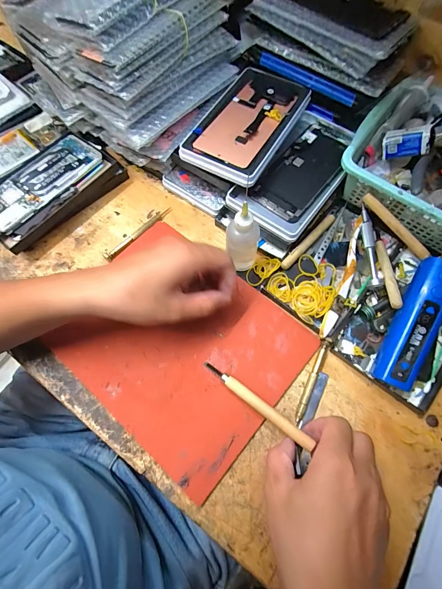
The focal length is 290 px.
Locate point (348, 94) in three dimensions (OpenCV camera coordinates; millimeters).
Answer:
(154, -242, 357)

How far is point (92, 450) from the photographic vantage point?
1.282 ft

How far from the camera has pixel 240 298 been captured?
34.2 centimetres

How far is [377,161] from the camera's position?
1.262 feet

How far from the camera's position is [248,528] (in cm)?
26.3

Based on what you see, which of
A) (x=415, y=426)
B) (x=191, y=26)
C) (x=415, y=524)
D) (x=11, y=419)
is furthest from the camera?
(x=11, y=419)

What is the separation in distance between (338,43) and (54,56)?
31.8 cm

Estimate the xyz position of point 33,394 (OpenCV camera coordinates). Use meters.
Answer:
(-0.267, 0.144, 0.416)

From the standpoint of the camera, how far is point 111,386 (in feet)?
1.01

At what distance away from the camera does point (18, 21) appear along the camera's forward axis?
34.0cm

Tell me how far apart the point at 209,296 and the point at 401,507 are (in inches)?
10.31

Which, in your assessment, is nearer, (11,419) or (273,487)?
(273,487)

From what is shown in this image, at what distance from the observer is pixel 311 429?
279 mm

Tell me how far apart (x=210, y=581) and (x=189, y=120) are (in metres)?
0.64

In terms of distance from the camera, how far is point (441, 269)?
0.28 meters

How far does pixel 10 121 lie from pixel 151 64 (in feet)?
0.87

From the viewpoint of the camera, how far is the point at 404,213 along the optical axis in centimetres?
34.2

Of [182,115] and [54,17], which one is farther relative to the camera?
[182,115]

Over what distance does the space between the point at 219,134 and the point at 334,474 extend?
36.1cm

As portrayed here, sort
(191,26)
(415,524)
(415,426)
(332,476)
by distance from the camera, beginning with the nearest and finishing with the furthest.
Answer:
1. (332,476)
2. (415,524)
3. (415,426)
4. (191,26)

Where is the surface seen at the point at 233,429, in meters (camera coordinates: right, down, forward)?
(0.012, 0.134, 0.291)

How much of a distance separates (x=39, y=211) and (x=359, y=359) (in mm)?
413

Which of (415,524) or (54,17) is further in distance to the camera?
(54,17)
